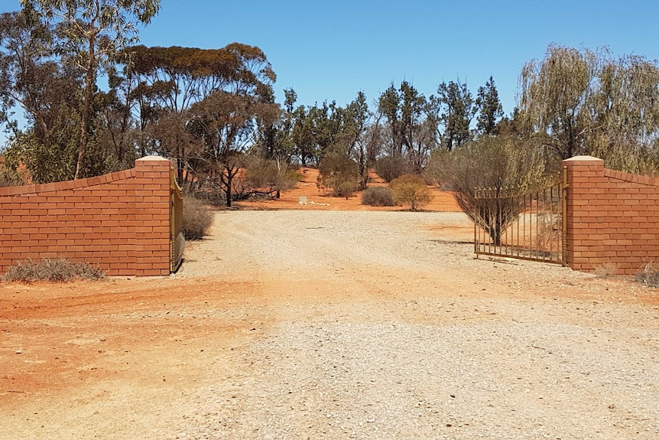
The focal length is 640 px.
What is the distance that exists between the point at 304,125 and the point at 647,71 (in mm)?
59042

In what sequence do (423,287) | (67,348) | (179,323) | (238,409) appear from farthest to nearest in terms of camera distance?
(423,287) > (179,323) > (67,348) > (238,409)

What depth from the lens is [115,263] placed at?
1338cm

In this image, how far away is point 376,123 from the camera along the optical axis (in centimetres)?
6919

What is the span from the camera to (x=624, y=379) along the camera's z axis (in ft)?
20.3

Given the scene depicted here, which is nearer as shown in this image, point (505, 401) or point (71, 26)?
point (505, 401)

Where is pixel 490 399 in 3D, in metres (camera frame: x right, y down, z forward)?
(1.42, 1.58, 5.62)

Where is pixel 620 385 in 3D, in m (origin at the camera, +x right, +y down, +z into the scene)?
(2.74, 1.55, 5.99)

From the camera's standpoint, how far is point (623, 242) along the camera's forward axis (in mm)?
14102

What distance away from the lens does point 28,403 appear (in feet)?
18.5

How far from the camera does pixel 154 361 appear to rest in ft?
23.3

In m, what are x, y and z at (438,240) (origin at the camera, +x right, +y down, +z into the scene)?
(3.90, 0.74, 22.83)

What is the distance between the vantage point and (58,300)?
35.6 ft

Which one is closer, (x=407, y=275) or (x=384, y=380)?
(x=384, y=380)

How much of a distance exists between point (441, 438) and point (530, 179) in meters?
15.6

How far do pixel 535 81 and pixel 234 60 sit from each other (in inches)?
1344

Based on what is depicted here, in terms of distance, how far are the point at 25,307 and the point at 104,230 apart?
11.0ft

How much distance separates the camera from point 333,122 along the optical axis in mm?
77250

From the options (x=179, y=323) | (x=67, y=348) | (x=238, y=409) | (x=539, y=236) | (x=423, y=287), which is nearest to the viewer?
(x=238, y=409)

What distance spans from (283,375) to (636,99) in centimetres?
1782

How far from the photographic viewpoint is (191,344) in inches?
310

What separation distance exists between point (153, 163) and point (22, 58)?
3168 centimetres

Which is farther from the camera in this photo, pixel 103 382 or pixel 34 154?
pixel 34 154
